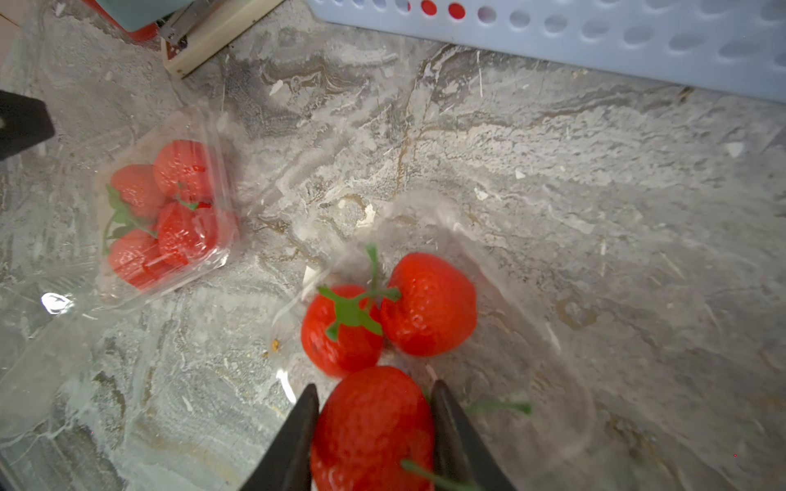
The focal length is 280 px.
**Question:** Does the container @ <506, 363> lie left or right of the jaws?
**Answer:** right

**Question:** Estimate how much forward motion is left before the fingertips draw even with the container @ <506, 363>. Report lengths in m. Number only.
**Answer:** 0.027

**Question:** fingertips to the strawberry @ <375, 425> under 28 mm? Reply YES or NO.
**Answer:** YES

